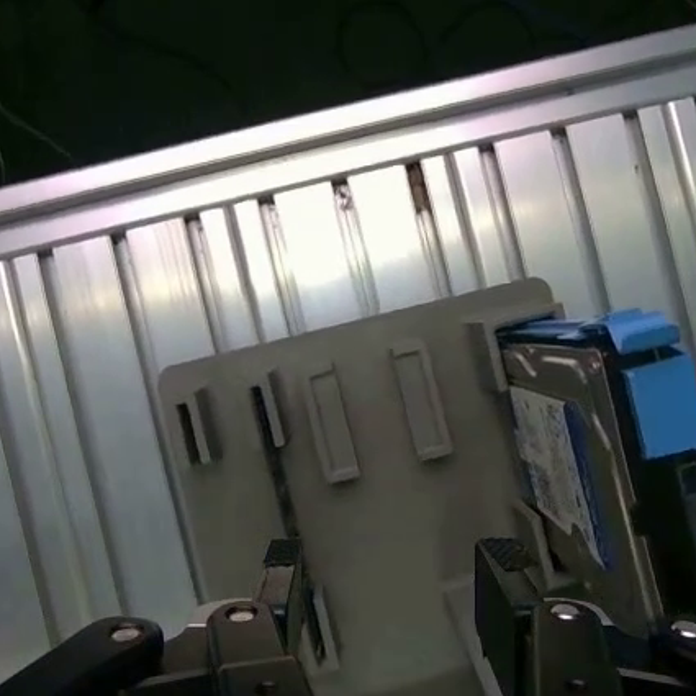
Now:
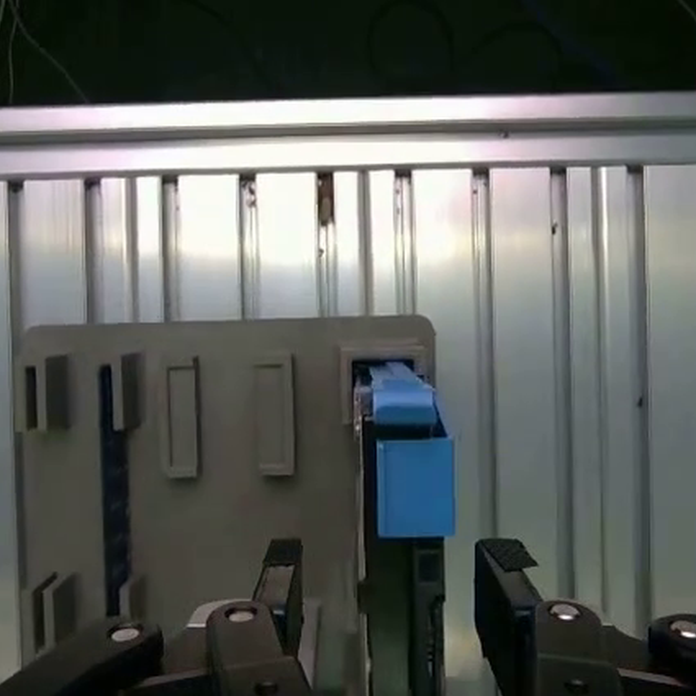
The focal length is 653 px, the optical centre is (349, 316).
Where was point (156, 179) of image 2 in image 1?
[252, 202]
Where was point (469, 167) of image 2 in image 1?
[547, 129]
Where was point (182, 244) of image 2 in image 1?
[290, 260]
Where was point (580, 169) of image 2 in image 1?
[650, 108]
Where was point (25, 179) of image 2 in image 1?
[126, 229]
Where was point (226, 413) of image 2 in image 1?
[372, 409]
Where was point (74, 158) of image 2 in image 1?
[168, 199]
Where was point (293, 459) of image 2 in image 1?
[450, 438]
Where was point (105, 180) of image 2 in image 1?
[204, 214]
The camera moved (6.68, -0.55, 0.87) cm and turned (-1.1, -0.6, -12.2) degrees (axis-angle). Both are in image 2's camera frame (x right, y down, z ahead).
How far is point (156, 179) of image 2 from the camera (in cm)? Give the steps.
Match in image 1: (252, 202)
Lens distortion: small
With the camera's turn undone = (252, 202) rotated by (1.1, 0.6, 12.2) degrees = (286, 172)
Parallax in x = 286 - 156 = 130 px
Pixels from centre = 286 - 349 = -63 px
Depth = (focal length · move right - pixels from centre · move ahead) / parallax = (653 · 6.68 - (-63) · 0.87) / 130 = (4362.04 - (-54.81)) / 130 = 4416.85 / 130 = 34.0 cm
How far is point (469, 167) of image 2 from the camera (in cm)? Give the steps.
Match in image 1: (547, 129)
Lens distortion: small
With the camera's turn undone = (547, 129) rotated by (1.1, 0.6, 12.2) degrees = (592, 162)
Parallax in x = 592 - 469 = 123 px
Pixels from centre = 592 - 349 = 243 px
Depth = (focal length · move right - pixels from centre · move ahead) / parallax = (653 · 6.68 - 243 · 0.87) / 123 = (4362.04 - 211.41) / 123 = 4150.63 / 123 = 33.7 cm
